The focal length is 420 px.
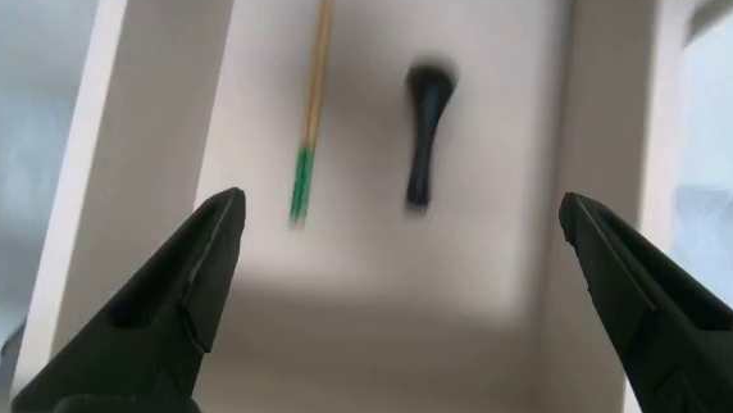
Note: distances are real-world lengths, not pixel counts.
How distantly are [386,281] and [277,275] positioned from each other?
101 millimetres

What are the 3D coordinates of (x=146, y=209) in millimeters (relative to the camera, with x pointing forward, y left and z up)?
(315, 164, -3)

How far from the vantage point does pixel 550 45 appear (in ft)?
1.373

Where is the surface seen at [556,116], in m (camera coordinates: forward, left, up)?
(0.404, -0.185, 0.088)

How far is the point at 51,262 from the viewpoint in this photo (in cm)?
24.2

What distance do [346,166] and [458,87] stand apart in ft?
0.444

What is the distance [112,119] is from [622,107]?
341 millimetres

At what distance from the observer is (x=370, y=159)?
0.406m

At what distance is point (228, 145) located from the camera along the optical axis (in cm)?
39.9

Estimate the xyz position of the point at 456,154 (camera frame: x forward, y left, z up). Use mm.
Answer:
(407, -87, 50)

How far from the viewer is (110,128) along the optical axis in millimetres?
264

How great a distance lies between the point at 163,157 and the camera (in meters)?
0.327

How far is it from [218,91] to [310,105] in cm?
8.8

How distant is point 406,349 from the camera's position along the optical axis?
0.376 meters

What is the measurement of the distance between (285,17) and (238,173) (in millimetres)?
160

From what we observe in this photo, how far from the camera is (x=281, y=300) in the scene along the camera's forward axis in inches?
15.15

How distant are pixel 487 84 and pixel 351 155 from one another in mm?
153

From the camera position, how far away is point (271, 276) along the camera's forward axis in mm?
388
